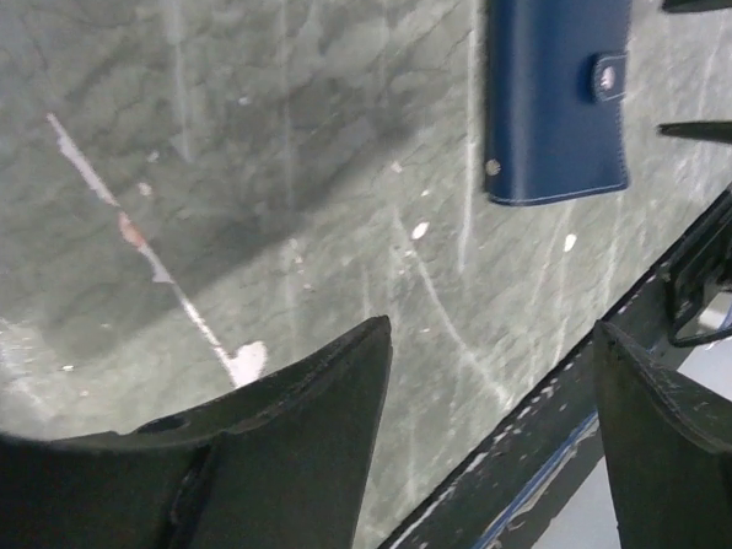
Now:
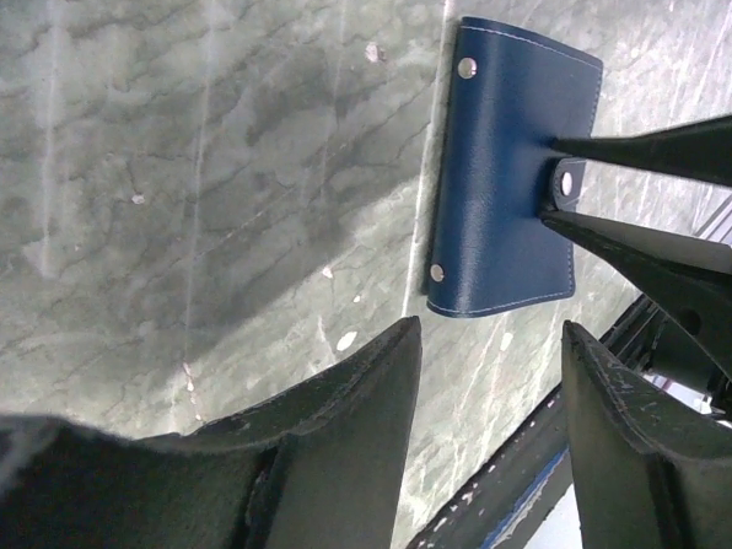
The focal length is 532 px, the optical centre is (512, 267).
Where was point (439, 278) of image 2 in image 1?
[495, 171]
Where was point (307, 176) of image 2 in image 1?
[370, 80]
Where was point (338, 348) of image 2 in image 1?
[413, 236]
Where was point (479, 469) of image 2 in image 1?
[557, 366]
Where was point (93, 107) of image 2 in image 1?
[204, 26]
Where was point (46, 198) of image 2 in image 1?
[181, 99]
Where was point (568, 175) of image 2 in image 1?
[609, 70]
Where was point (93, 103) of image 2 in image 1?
[204, 23]
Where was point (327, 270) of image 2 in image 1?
[396, 165]
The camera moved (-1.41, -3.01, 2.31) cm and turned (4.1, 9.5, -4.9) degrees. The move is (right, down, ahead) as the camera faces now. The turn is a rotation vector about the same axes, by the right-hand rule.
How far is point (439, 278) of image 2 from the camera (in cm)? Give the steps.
Same point in image 1: (495, 171)
Lens distortion: small
Without the rotation = (495, 171) rotated by (-4.1, -9.5, 4.9) degrees = (413, 204)
Parallax in y = 204 − 278 = -74 px
Pixels from centre = 204 − 267 = -63 px
Depth = (focal length × move down − pixels from centre × move ahead) ÷ parallax = (532 × (-3.01) − (-63) × 2.31) ÷ (-74) = (-1601.32 − (-145.53)) ÷ (-74) = -1455.79 ÷ (-74) = 19.7 cm
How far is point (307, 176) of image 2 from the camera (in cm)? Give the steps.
Same point in image 1: (370, 80)
Lens distortion: small
Without the rotation = (370, 80) rotated by (-4.1, -9.5, 4.9) degrees = (291, 97)
Parallax in y = 97 − 176 = -79 px
Pixels from centre = 97 − 267 = -170 px
Depth = (focal length × move down − pixels from centre × move ahead) ÷ parallax = (532 × (-3.01) − (-170) × 2.31) ÷ (-79) = (-1601.32 − (-392.7)) ÷ (-79) = -1208.62 ÷ (-79) = 15.3 cm
